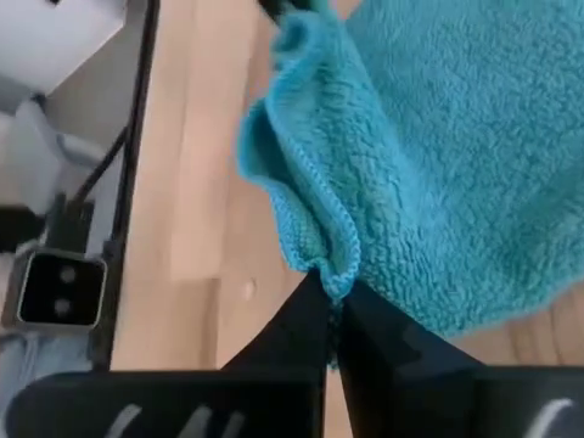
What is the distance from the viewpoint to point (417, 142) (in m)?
0.129

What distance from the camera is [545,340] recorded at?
4.24 inches

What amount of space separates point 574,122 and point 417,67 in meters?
0.053

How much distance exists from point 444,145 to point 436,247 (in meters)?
0.036

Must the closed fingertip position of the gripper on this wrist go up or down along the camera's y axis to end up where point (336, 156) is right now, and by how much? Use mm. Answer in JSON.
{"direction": "up", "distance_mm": 38}

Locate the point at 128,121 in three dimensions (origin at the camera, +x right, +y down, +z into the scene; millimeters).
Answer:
(-131, -78, 314)

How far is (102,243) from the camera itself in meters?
0.272

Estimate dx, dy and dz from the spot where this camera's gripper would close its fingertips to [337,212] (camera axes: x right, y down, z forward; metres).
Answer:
(0.002, -0.021, -0.003)

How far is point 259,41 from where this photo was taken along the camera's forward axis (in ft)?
0.738

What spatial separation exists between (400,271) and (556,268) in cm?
4.0

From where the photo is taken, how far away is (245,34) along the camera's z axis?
23.6 centimetres

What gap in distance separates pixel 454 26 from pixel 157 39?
0.246 metres

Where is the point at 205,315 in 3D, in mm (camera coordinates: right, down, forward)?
(-44, 48, 197)

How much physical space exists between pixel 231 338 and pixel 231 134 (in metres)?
0.110

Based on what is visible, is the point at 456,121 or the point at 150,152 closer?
the point at 456,121

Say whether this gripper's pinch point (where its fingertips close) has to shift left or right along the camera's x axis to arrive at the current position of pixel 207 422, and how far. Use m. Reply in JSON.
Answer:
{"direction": "left", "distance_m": 0.018}

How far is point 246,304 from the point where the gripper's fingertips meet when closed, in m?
0.081

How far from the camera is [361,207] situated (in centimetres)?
11.4

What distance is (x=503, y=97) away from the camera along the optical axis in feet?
0.406

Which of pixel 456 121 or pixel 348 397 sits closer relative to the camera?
pixel 348 397

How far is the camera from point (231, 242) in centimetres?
19.8

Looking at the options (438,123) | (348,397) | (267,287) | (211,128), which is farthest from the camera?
(211,128)

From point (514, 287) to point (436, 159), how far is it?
44 millimetres

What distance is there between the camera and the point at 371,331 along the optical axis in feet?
0.229

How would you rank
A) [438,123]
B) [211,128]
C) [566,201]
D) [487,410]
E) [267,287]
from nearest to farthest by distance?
1. [487,410]
2. [566,201]
3. [438,123]
4. [267,287]
5. [211,128]

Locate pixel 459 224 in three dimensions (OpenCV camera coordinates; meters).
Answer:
(0.049, 0.002, 0.116)

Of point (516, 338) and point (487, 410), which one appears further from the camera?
point (516, 338)
